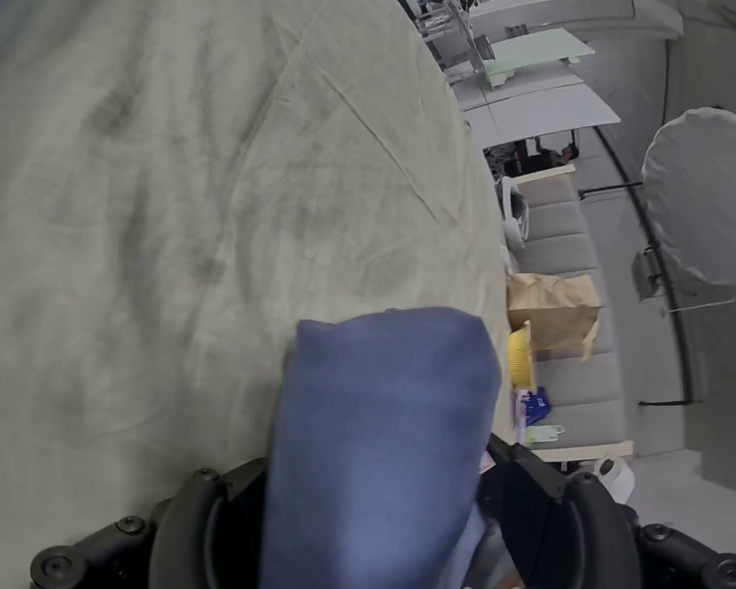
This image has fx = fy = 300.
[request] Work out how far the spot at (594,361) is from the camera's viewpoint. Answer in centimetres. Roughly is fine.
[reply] 78
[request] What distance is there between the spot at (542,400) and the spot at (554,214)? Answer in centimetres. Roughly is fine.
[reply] 73
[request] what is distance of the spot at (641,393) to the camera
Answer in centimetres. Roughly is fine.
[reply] 378
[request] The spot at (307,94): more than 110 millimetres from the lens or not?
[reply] yes
